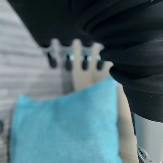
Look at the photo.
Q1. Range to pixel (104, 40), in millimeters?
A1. 74mm

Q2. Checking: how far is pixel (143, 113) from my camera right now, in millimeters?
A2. 85mm

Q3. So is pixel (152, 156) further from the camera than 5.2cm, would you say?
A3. yes

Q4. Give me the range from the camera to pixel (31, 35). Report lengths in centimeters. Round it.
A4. 9cm

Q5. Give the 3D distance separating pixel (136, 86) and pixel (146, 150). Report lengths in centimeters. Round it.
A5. 8cm

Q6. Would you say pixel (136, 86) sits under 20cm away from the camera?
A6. yes

